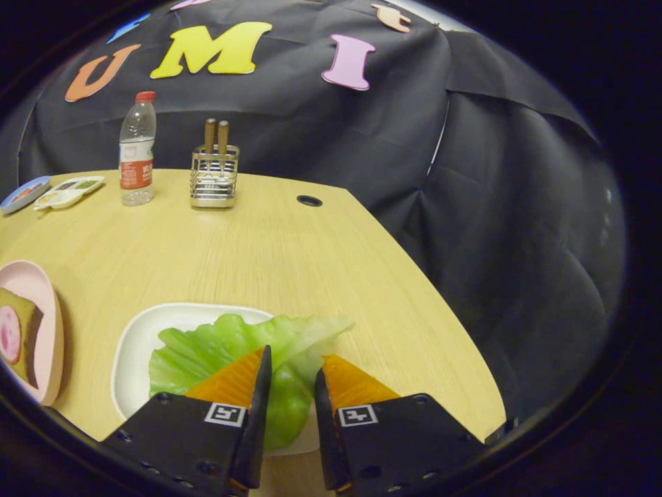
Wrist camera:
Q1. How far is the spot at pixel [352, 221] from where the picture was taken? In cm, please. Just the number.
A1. 43.5

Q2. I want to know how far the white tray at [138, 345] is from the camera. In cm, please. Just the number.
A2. 10.3

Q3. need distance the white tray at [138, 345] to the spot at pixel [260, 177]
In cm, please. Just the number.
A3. 55.7

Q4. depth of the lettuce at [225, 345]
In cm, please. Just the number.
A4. 13.1

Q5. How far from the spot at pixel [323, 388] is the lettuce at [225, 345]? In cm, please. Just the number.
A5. 8.1

